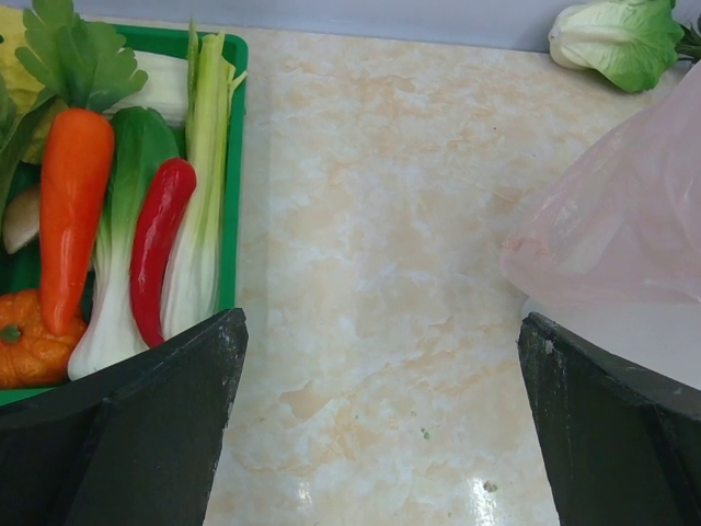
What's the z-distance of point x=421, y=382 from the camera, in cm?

About 42.2cm.

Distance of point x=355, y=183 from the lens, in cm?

About 50.8cm.

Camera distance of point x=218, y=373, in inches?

About 5.1in.

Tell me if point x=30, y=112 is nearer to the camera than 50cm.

Yes.

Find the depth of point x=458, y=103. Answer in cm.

About 58.1cm.

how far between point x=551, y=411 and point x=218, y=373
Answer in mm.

About 88mm.

